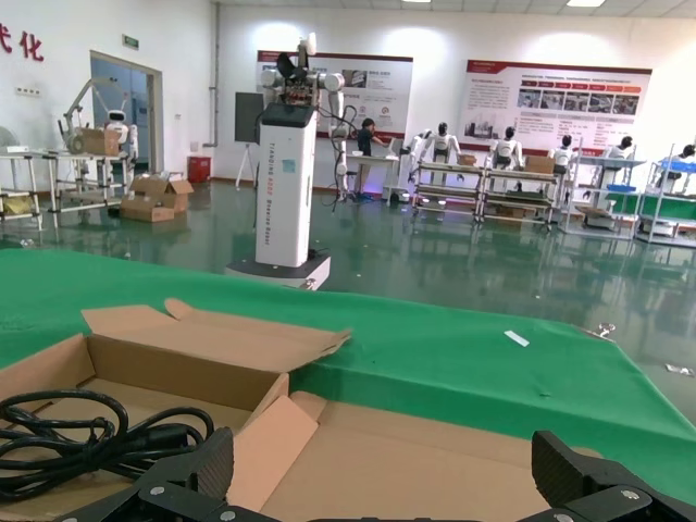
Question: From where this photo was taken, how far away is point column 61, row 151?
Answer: Roughly 453.6 centimetres from the viewpoint.

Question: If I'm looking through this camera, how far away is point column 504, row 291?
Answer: I'd estimate 336.0 centimetres.

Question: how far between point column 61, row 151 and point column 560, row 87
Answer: It's about 638.2 centimetres.

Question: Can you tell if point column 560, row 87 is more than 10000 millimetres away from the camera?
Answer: no

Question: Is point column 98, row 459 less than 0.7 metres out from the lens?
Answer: yes

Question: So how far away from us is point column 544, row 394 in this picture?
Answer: It's roughly 52.1 centimetres from the lens.

